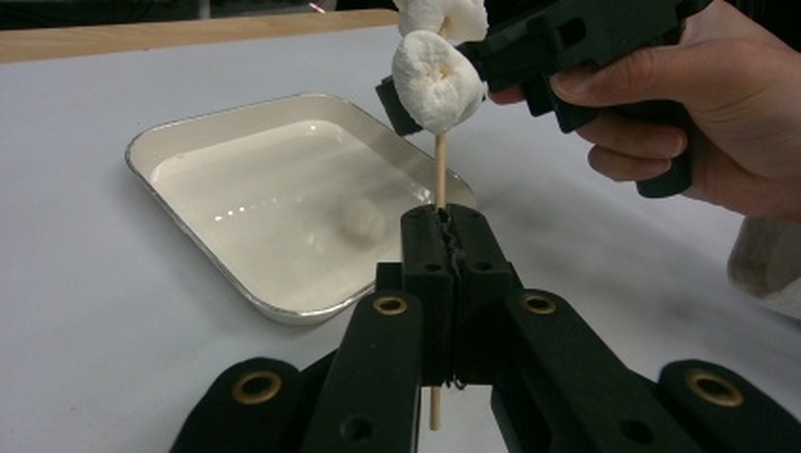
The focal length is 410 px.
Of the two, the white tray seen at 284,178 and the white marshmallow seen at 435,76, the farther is the white tray.
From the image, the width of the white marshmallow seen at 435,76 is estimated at one inch.
